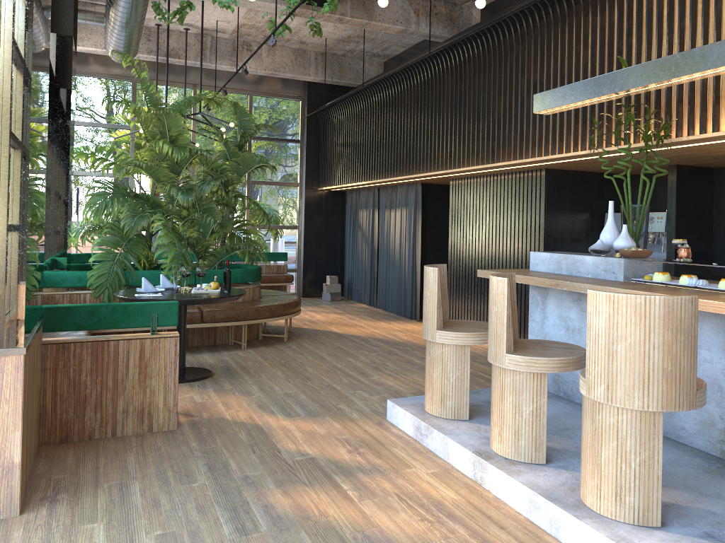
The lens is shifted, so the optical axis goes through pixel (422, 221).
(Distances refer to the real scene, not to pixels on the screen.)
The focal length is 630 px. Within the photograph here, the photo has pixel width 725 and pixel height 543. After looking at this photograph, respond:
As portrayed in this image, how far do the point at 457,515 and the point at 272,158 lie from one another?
953 cm

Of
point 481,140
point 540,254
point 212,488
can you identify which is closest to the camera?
point 212,488

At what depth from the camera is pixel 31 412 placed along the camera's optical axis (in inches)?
130

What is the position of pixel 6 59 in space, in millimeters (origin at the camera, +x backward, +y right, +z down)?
(-2880, -1906, -744)

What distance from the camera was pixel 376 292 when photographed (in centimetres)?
1049

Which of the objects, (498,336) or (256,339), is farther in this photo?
(256,339)

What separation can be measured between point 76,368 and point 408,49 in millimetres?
8161

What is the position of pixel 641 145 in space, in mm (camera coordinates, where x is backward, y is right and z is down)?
(-4762, 1655, -576)

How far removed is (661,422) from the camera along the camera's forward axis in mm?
2625

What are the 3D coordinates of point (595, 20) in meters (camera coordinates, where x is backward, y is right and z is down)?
(-5.32, 1.46, -1.71)

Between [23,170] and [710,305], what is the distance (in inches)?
131

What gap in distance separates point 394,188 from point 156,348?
245 inches

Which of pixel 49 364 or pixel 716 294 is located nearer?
pixel 716 294

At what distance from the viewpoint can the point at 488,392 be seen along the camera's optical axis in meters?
4.73

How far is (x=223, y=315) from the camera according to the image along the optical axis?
6.61m

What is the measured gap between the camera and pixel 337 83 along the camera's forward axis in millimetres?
11504

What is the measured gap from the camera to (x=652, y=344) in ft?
8.54

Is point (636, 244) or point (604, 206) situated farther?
point (604, 206)

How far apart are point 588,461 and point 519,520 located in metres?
0.47

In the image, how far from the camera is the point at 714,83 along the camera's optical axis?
13.9 feet

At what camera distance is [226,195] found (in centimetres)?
782

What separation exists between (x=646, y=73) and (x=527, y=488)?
2.60m

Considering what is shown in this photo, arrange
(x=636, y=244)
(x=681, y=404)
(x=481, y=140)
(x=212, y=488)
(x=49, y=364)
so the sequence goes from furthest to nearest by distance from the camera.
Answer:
(x=481, y=140) > (x=636, y=244) > (x=49, y=364) > (x=212, y=488) > (x=681, y=404)
